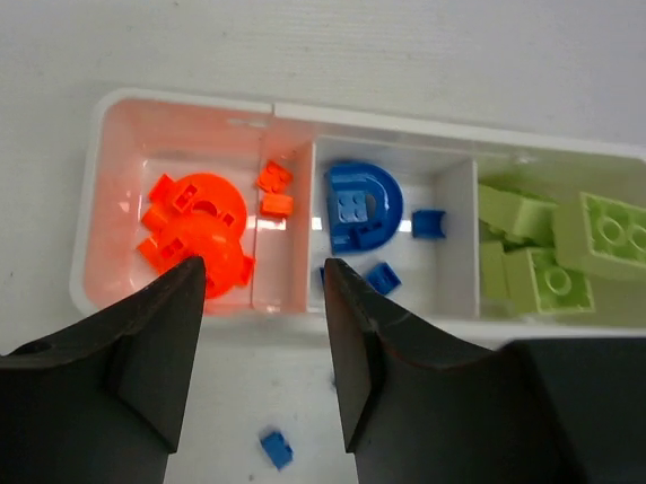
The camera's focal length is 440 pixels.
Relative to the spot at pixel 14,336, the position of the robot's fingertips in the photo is higher.
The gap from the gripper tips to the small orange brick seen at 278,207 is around 3.5 inches.
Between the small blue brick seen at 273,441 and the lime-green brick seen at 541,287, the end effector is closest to the small blue brick.
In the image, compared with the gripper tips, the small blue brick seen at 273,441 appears lower.
